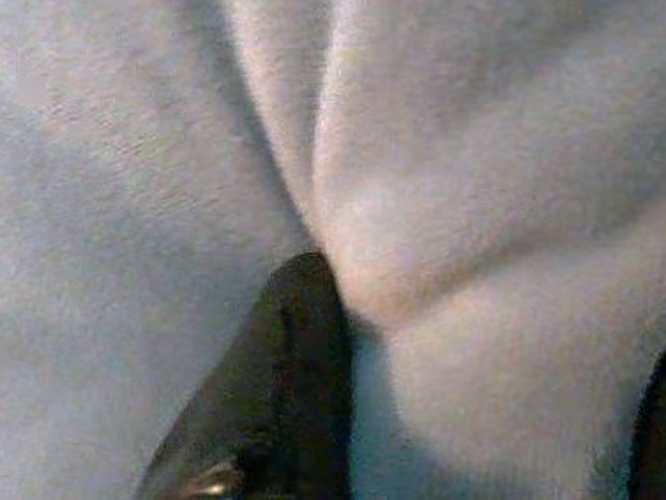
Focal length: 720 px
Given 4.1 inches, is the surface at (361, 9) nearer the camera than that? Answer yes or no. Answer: yes
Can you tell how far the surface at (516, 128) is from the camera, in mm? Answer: 66 millimetres
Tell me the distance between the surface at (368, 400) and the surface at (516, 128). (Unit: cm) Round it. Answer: 3 centimetres
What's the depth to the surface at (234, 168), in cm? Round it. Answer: 9 centimetres
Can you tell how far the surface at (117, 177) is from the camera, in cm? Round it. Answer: 10 centimetres
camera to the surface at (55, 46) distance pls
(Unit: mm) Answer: 100 millimetres
